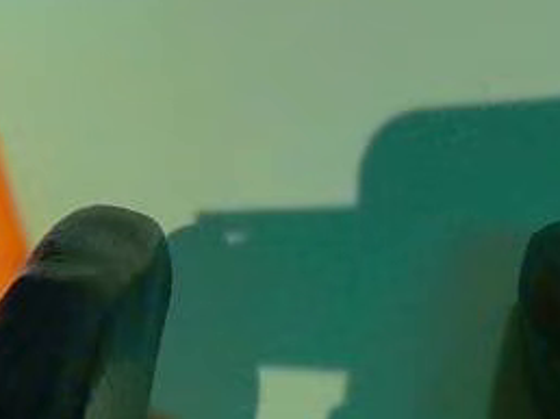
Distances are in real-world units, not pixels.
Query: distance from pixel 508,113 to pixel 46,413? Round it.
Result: roughly 3 inches
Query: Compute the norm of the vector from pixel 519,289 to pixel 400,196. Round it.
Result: roughly 1 inch
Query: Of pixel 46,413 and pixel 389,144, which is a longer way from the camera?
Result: pixel 389,144
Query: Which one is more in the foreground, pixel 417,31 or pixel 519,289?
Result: pixel 519,289
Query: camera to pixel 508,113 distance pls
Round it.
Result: roughly 4 inches
